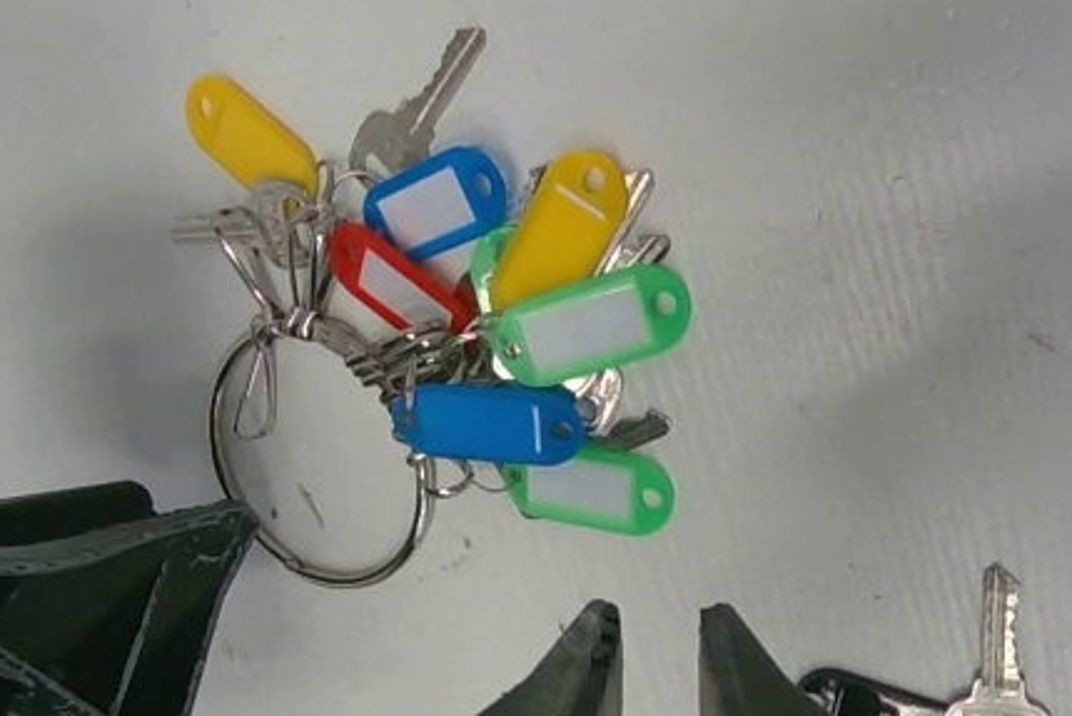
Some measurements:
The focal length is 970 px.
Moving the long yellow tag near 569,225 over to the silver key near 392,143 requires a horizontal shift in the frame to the left.
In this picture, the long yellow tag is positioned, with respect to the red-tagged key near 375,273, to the right.
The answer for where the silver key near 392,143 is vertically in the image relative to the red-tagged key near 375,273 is up.
